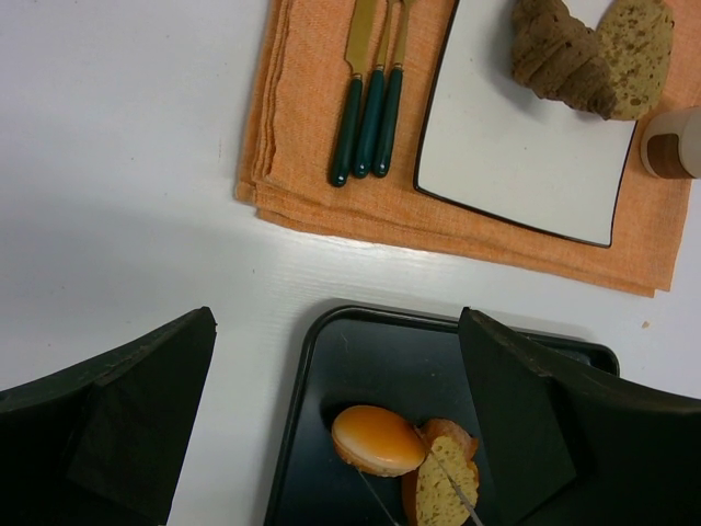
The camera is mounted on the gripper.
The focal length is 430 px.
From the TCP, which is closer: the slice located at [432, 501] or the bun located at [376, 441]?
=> The nearer one: the bun.
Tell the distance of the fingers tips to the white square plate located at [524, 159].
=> Estimated at 29.4 centimetres.
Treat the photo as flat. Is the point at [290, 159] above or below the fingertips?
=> In the photo, the point at [290, 159] is above the fingertips.
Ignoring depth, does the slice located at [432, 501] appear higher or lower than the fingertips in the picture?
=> The slice located at [432, 501] is lower in the picture.
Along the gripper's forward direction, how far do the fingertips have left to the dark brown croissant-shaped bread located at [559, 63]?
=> The dark brown croissant-shaped bread located at [559, 63]: 22.6 centimetres.
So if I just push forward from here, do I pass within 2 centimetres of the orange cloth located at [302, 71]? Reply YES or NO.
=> NO
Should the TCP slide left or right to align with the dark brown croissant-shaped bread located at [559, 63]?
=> Pretty sure it's right.
